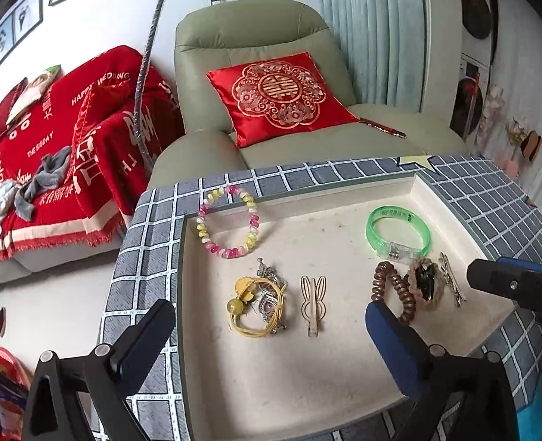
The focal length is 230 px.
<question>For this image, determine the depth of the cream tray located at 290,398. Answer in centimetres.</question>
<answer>roughly 12.7 centimeters</answer>
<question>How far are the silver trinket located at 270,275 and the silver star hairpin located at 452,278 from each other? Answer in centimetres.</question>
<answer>roughly 18.7 centimeters</answer>
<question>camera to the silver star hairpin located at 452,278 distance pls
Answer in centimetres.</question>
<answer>roughly 17.6 centimeters</answer>
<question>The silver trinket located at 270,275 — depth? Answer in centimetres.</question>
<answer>roughly 19.8 centimeters</answer>
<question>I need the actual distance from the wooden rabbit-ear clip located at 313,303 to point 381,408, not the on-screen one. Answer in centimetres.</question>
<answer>roughly 10.6 centimeters</answer>
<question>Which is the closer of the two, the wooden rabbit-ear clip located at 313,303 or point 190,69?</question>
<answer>the wooden rabbit-ear clip located at 313,303</answer>
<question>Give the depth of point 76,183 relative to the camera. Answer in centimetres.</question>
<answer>roughly 51.8 centimeters</answer>
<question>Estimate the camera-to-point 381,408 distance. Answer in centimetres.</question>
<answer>roughly 11.1 centimeters</answer>
